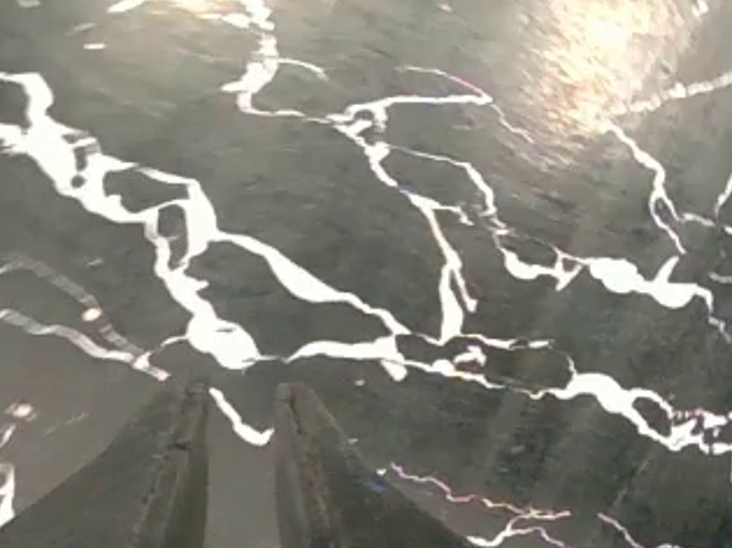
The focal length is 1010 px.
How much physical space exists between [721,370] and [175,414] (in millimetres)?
210

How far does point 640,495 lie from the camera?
0.993ft

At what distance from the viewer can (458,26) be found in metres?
0.270

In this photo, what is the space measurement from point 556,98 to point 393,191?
1.94 inches

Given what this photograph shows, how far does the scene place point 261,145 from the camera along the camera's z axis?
27.4 centimetres

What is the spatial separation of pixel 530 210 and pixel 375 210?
0.139ft

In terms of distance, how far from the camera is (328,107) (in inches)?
10.73

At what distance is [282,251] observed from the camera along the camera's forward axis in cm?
28.1

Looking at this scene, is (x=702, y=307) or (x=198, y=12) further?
(x=702, y=307)

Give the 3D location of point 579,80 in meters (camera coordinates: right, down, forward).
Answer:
(0.056, -0.051, 0.275)

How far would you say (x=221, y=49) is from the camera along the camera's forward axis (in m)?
0.268

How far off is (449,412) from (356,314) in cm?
4.0

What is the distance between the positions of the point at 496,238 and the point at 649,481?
86 mm

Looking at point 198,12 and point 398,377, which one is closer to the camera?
point 198,12

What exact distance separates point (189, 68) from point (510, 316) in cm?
11.2

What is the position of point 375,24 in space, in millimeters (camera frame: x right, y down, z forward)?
(2, -66, 268)

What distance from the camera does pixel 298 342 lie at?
287 mm

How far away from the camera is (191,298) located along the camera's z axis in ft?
0.928

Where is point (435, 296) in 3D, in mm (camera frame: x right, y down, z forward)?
(19, 6, 286)

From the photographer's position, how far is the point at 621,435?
0.298 metres
